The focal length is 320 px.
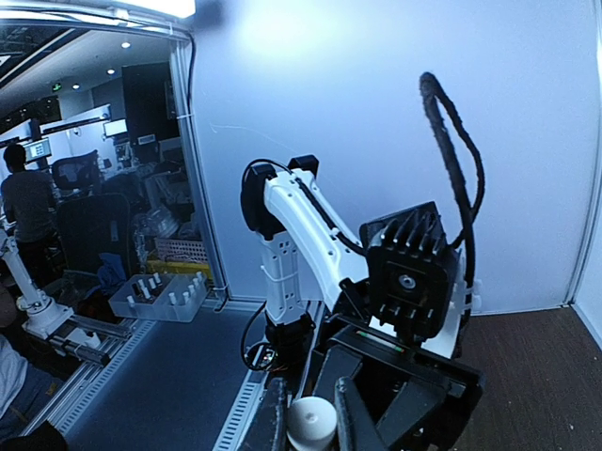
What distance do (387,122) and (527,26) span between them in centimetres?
40.7

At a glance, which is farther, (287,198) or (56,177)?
(56,177)

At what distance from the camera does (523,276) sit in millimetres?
704

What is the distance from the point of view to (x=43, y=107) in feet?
8.655

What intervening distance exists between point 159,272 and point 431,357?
99.8cm

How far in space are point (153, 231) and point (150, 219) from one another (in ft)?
0.141

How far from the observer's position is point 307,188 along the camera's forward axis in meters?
0.389

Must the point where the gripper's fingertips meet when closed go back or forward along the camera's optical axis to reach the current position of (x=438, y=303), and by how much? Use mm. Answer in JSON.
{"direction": "forward", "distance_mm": 21}

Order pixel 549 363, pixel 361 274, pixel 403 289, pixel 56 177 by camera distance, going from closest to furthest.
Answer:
pixel 403 289, pixel 361 274, pixel 549 363, pixel 56 177

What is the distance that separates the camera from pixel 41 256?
2192 millimetres

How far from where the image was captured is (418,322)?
126 millimetres

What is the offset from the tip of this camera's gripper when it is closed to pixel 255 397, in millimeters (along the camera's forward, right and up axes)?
(473, -101, -293)

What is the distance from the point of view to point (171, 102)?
2.341ft

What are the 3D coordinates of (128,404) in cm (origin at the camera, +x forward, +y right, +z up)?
(53.8, -38.1, -39.1)

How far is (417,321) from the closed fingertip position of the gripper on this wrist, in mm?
58

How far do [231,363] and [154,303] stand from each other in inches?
12.04

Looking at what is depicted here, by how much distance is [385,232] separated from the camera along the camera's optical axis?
11.7 centimetres

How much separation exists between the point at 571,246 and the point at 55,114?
439.7 cm

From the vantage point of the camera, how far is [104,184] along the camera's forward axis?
135.6cm

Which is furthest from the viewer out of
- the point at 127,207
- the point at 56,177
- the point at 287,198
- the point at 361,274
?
the point at 56,177

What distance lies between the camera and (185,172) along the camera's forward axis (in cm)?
77.4

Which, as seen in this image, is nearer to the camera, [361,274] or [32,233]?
[361,274]

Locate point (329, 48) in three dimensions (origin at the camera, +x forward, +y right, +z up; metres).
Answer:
(0.595, 0.051, 0.364)

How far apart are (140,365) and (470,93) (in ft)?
3.205

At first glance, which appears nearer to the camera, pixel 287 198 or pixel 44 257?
pixel 287 198

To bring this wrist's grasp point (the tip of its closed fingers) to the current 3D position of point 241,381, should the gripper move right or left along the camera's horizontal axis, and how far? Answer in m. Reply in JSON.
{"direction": "left", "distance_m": 0.137}

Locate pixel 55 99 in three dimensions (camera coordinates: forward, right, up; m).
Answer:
(2.737, -2.914, 1.453)
